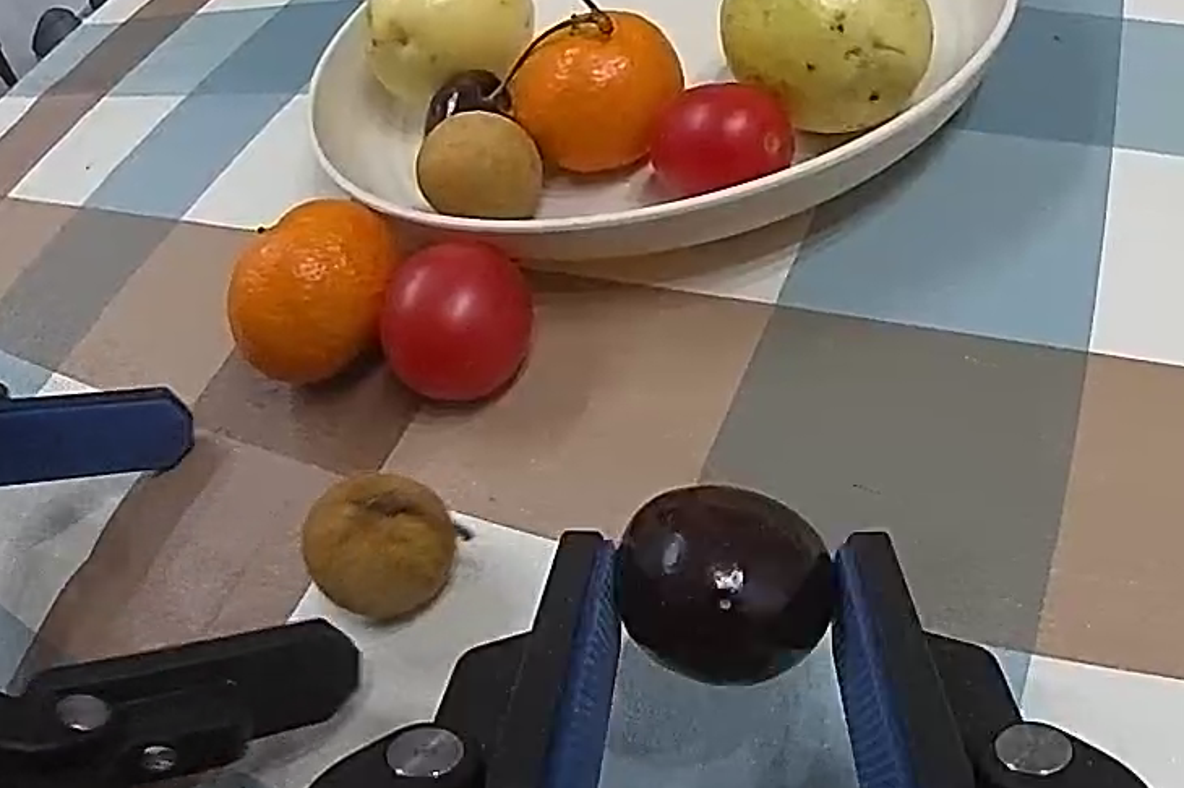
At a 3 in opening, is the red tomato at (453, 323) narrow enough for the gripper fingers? yes
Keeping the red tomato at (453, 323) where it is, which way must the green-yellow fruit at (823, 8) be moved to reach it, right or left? left
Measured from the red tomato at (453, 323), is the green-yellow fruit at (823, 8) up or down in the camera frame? up
